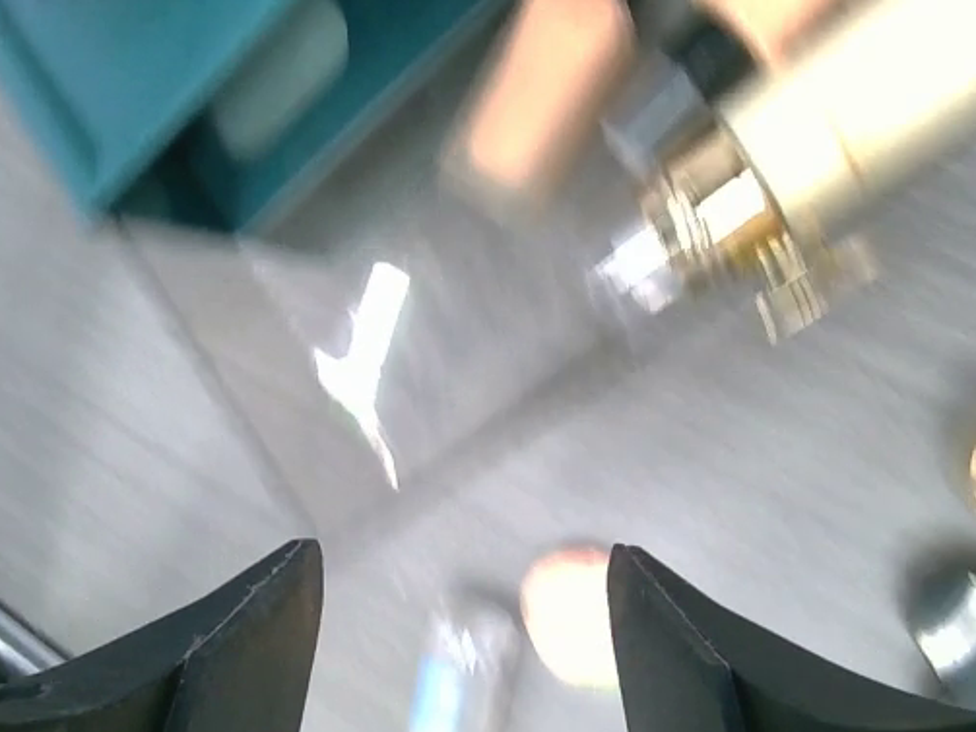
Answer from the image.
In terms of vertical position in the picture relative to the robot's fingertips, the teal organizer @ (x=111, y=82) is further up.
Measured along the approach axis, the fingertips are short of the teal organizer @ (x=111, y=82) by 16 cm.
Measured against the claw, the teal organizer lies left.
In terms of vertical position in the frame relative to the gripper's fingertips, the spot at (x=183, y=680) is further down.
